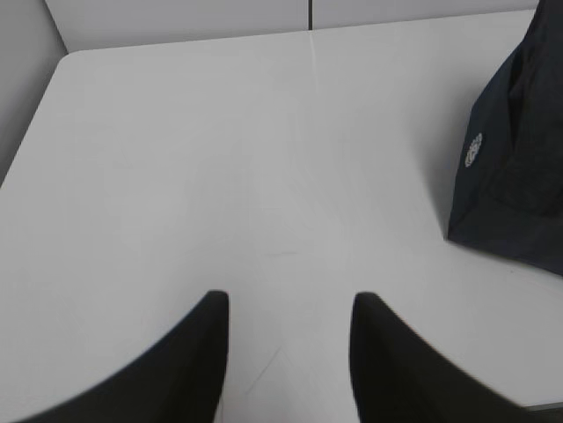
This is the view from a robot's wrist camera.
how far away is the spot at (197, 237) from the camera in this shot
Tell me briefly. 42.6 cm from the camera.
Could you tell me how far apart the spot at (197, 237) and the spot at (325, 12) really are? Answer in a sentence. It comes to 44.9 cm.
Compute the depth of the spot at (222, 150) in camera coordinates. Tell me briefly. Around 51.1 cm.
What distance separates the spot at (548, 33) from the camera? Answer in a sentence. I'd estimate 29.3 cm.
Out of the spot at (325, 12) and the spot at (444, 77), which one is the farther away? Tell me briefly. Farther: the spot at (325, 12)
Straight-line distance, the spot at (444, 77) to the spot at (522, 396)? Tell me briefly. About 40.8 cm, straight-line.
